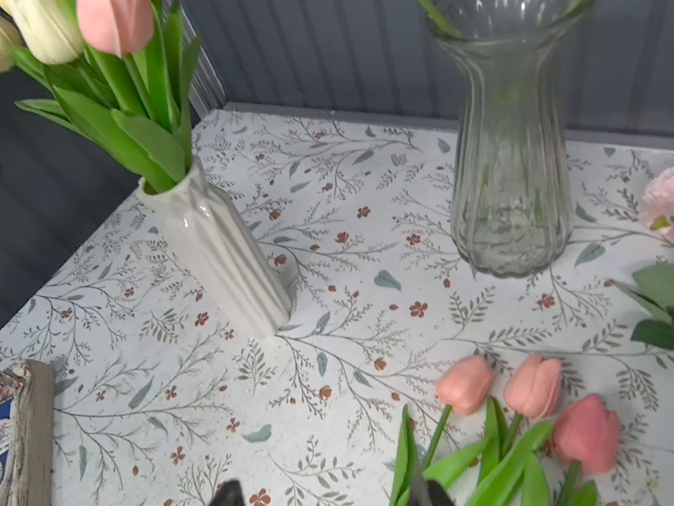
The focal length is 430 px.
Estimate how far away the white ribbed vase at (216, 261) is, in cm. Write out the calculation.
True size: about 5.7 cm
Edges: (194, 276), (254, 238)
Apparent size = sqrt((254 - 194)^2 + (276 - 238)^2) = 71 px
Distance = focal length * true size / apparent size = 430 * 5.7 / 71 = 34.5 cm
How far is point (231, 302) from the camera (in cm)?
38.8
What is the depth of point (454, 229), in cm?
39.9
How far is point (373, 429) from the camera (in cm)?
35.2
